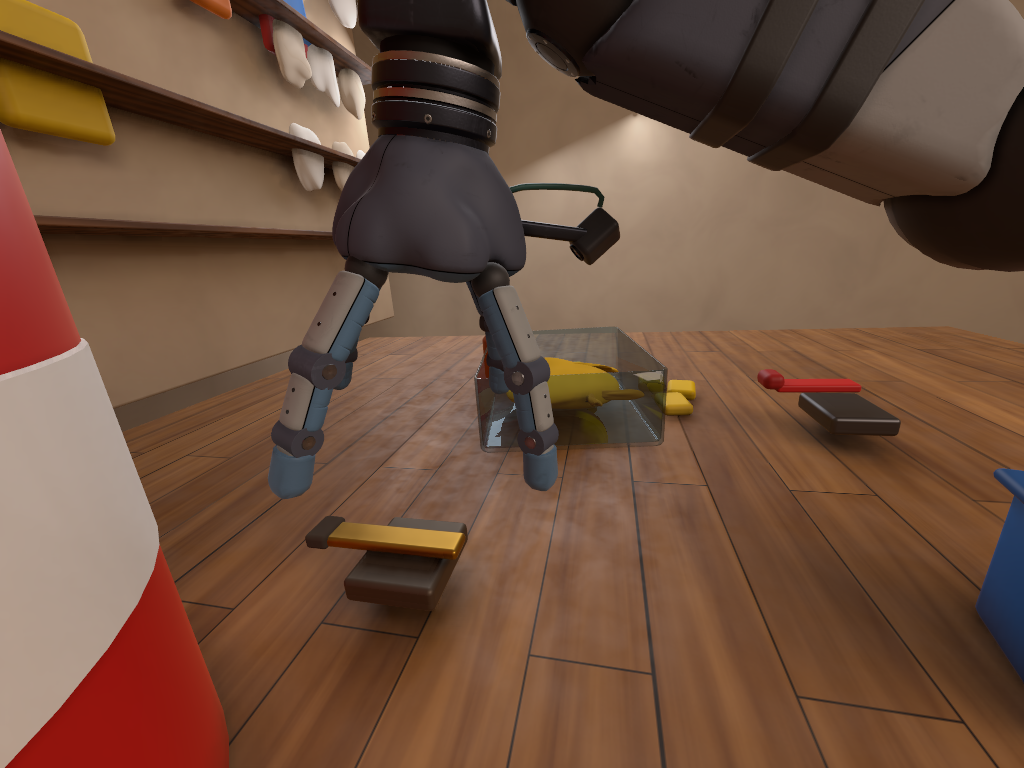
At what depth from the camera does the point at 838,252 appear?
2.418m

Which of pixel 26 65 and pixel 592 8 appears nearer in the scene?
pixel 592 8

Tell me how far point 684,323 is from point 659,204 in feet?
2.508

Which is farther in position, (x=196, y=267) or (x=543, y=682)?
(x=196, y=267)

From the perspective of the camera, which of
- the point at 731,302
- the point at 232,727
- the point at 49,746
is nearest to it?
the point at 49,746

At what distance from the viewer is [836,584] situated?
1.170 ft

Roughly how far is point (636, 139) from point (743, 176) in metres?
0.658

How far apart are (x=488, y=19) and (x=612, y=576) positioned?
0.402 meters

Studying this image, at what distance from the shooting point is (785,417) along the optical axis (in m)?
0.690

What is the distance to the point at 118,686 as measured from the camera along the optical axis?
0.556 feet

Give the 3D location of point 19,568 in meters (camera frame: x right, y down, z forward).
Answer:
(-0.161, 0.060, 0.135)

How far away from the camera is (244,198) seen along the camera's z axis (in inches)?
54.66

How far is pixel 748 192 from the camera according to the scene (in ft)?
7.945

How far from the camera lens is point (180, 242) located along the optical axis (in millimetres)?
1181

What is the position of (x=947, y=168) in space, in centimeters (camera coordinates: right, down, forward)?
(16.0, -7.9, 15.2)

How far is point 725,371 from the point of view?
0.950 meters

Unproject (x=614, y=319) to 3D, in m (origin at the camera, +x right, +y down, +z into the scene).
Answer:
(0.698, -0.439, 2.808)

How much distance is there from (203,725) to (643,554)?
0.350 m

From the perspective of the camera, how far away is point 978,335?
1.115 metres

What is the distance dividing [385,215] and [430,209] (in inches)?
0.76

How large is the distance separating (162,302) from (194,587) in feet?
3.507

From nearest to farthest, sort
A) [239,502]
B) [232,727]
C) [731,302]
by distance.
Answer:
[232,727]
[239,502]
[731,302]
